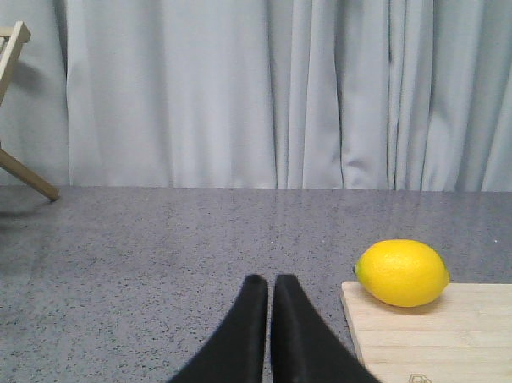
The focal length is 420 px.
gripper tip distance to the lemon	31 cm.
